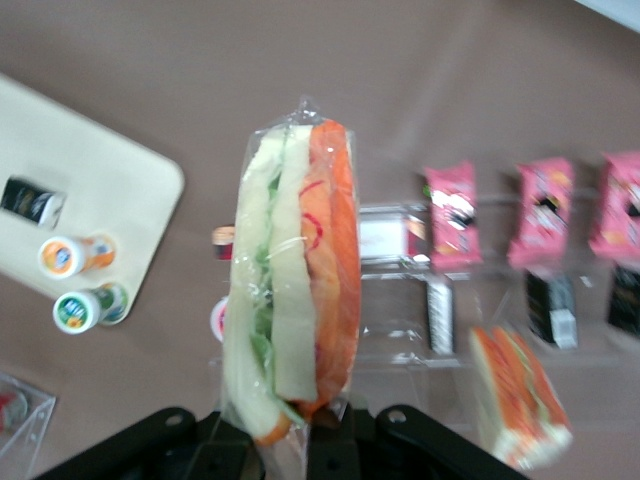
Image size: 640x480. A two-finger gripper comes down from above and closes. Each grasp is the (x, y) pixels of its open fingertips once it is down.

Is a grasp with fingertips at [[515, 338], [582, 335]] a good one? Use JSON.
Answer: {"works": true}

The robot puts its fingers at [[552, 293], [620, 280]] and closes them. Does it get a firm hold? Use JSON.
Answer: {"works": false, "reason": "finger_hits_object"}

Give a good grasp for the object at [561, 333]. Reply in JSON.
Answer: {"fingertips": [[508, 301], [584, 308]]}

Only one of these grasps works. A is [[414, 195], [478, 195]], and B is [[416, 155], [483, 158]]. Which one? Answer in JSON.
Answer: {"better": "A", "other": "slips"}

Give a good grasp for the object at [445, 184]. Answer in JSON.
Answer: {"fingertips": [[421, 218], [476, 213]]}

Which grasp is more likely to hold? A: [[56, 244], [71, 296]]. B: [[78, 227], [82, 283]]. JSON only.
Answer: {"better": "B", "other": "blocked"}

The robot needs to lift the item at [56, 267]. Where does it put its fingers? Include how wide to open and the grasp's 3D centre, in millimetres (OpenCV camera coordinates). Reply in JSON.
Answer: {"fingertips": [[70, 228], [80, 281]], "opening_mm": 75, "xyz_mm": [-344, 20, 527]}

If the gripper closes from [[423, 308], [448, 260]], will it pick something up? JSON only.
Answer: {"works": false, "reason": "finger_hits_object"}

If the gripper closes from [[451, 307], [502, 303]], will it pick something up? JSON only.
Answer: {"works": false, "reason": "finger_hits_object"}

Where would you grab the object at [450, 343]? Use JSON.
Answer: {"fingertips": [[414, 311], [460, 311]]}

